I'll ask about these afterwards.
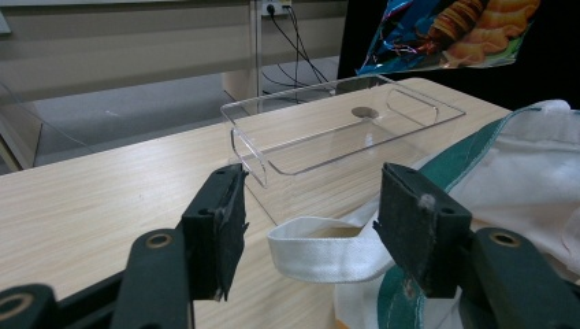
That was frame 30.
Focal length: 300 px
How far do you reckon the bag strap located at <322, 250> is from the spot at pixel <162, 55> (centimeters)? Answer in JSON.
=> {"answer_cm": 145.5}
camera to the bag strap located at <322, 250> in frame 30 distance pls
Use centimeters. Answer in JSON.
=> {"answer_cm": 16.7}
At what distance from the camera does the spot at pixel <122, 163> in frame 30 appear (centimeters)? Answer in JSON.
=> {"answer_cm": 38.1}
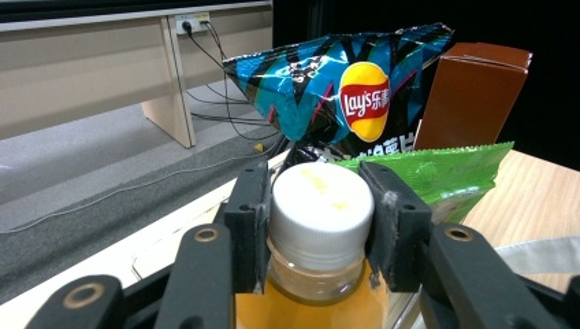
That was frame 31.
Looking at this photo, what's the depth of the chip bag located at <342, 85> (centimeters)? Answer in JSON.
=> {"answer_cm": 20.0}
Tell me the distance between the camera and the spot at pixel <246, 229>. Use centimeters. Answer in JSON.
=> {"answer_cm": 7.5}
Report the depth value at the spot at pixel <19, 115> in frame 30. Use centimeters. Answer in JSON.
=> {"answer_cm": 131.7}
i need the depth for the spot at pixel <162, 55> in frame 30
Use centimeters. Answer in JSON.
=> {"answer_cm": 136.7}
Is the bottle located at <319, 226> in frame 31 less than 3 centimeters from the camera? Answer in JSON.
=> {"answer": false}
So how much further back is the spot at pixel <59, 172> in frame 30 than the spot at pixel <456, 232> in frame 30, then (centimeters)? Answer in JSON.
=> {"answer_cm": 29.0}
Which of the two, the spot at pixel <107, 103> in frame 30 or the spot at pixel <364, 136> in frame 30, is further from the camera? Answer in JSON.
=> {"answer": "spot at pixel <107, 103> in frame 30"}
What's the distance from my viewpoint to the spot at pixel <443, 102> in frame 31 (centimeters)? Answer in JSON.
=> {"answer_cm": 20.6}
